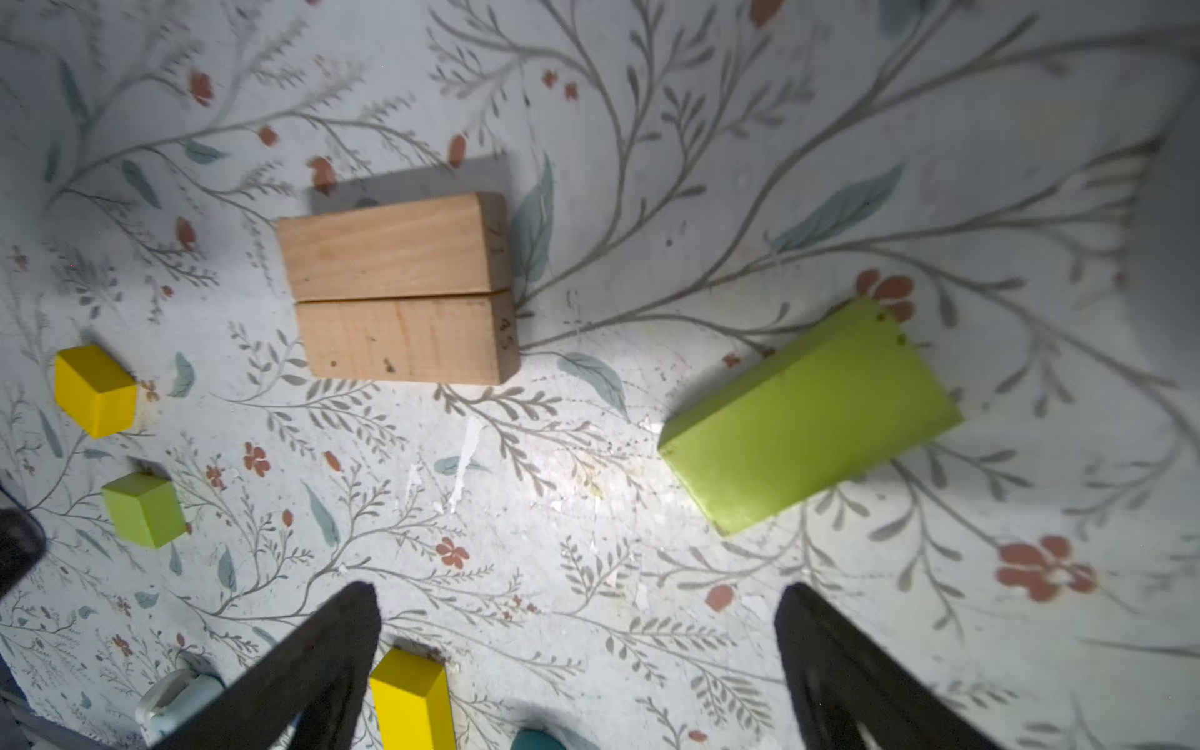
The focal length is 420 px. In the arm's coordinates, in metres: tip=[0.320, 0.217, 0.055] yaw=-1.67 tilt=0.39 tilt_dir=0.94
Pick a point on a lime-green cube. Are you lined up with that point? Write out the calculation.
Lime-green cube: at (139, 498)
Going straight down, the gripper lands at: (623, 492)
Offset right in the picture ≈ -0.242 m
Offset up in the picture ≈ -0.041 m
Picture right, in the arm's axes = (cos(yaw), sin(yaw)) = (cos(-1.67), sin(-1.67)) = (-0.099, -0.995)
Picture up, in the arm's axes = (-sin(yaw), cos(yaw)) = (0.995, -0.099)
Move = offset right · picture right + offset up · picture up = -0.242 · (-0.099, -0.995) + (-0.041) · (0.995, -0.099) = (-0.017, 0.245) m
New position = tip + move = (0.320, 0.217) + (-0.017, 0.245) = (0.303, 0.462) m
Length of the move = √((-0.017)² + 0.245²) = 0.246 m
Lined up (within 0.02 m)? 0.246 ≥ 0.02, so no
